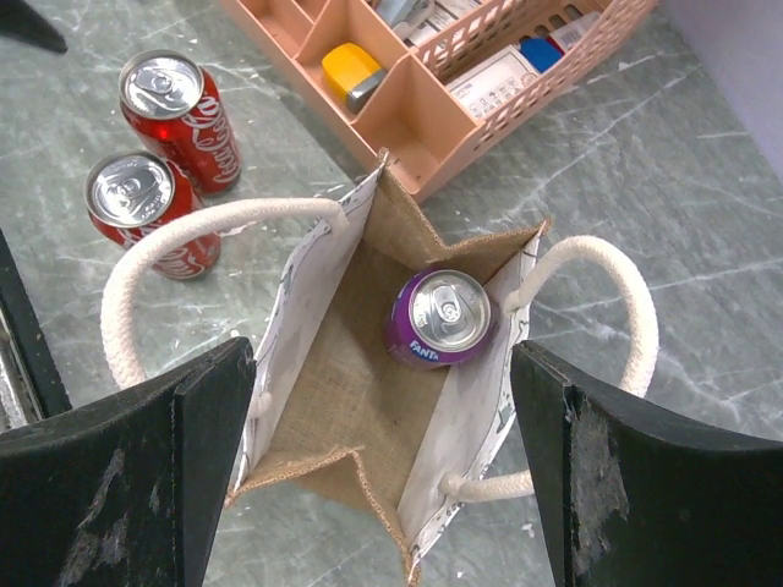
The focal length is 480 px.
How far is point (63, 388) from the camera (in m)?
0.379
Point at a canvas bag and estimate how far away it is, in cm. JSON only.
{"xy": [393, 440], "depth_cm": 39.7}
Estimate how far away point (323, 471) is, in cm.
38.2
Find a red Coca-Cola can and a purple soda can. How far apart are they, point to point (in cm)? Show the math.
Red Coca-Cola can: at (169, 98), depth ~ 31.7 cm
Purple soda can: at (442, 318), depth ~ 30.8 cm
Gap across the image ~ 23.2 cm
Depth gap = 31.7 - 30.8 = 0.9 cm
Total distance = sqrt(gap across the image**2 + depth gap**2) = sqrt(23.2**2 + 0.9**2) = 23.2 cm
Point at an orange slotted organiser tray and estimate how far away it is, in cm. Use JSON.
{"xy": [411, 116], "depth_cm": 44.2}
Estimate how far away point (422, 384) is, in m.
0.410
